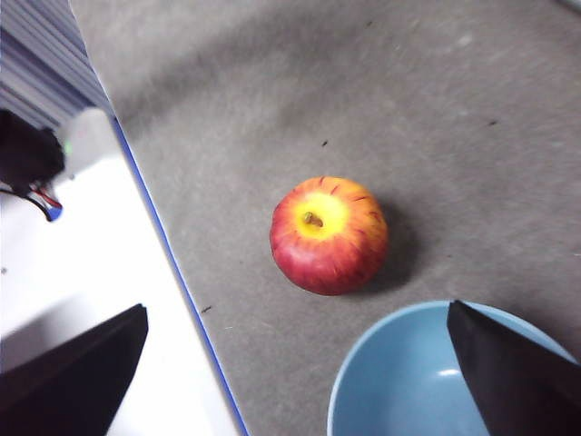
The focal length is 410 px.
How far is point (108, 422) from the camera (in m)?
0.10
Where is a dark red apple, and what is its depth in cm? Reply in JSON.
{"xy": [329, 234], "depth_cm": 23.3}
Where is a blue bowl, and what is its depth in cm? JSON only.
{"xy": [399, 381], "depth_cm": 23.4}
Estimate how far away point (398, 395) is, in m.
0.23
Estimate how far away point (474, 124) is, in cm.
29.6
